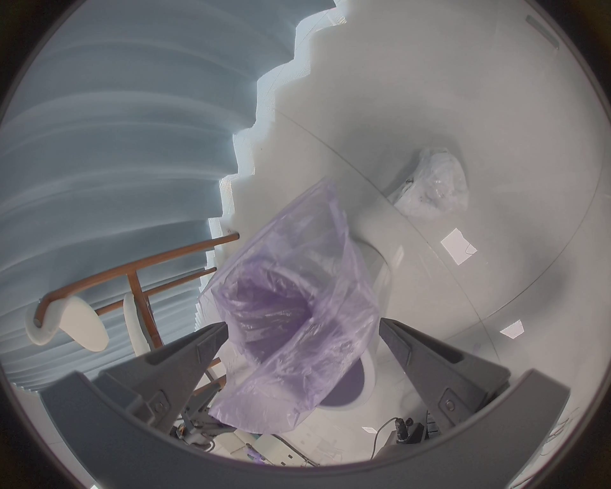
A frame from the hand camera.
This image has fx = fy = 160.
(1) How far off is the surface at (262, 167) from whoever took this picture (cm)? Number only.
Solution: 45.2
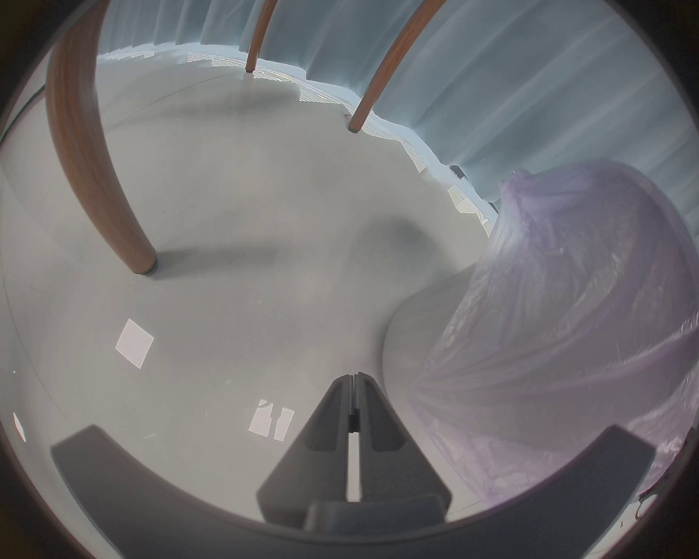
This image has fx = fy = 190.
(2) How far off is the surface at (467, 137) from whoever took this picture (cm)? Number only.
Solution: 32.7
